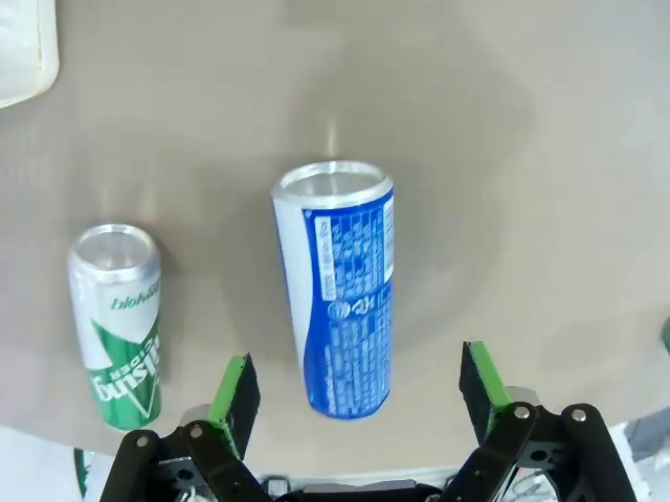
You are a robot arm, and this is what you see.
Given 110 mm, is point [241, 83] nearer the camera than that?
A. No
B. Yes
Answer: A.
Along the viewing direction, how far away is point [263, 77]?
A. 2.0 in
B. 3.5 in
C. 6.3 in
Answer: C.
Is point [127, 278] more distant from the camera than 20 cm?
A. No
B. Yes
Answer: A.
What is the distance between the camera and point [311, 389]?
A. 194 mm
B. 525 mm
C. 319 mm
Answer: A.
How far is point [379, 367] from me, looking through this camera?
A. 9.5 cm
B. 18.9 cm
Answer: B.
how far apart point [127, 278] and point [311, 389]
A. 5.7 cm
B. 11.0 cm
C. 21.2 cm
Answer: B.
